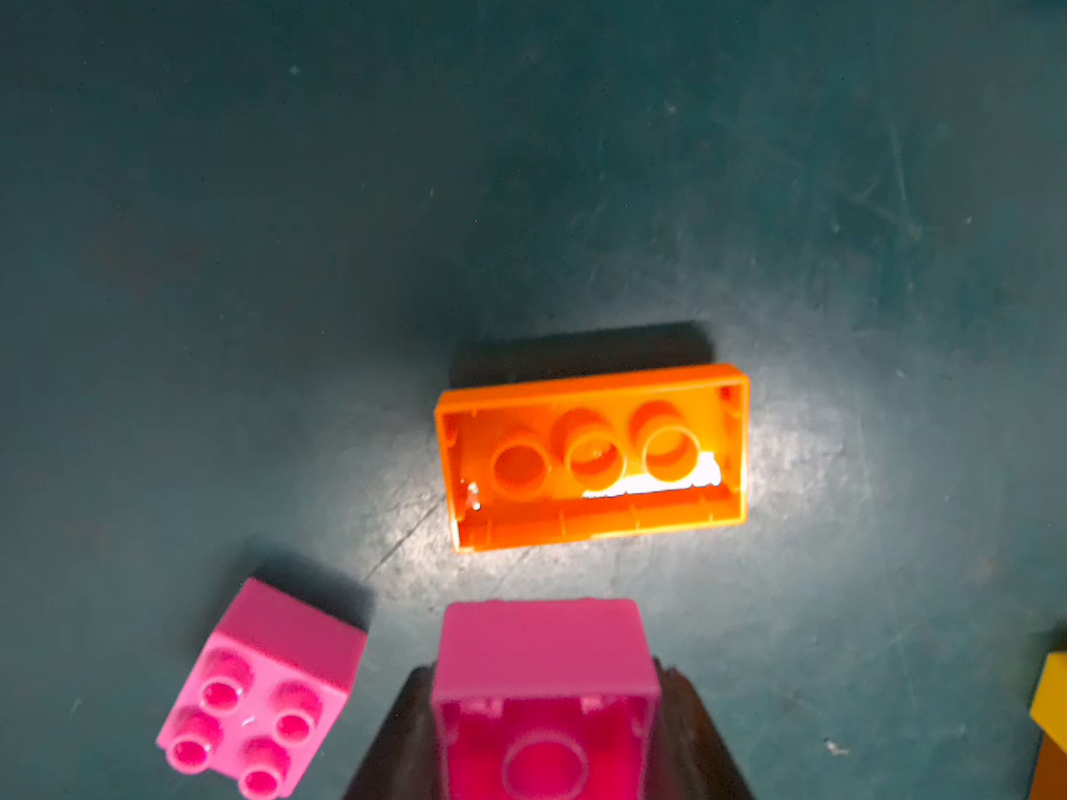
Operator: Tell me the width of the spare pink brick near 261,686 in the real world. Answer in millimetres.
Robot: 31 mm
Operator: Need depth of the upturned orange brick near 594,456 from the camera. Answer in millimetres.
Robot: 127 mm
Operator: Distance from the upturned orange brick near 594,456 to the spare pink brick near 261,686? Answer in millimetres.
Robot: 85 mm
